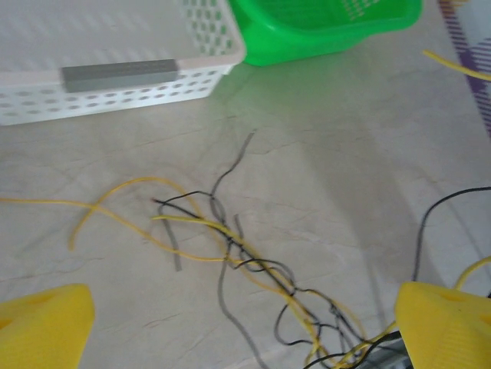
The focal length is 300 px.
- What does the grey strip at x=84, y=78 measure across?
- Somewhere near 1.7 cm.
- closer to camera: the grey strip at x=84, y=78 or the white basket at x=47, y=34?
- That's the grey strip.
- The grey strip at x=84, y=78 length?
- Around 7.7 cm, longest side.
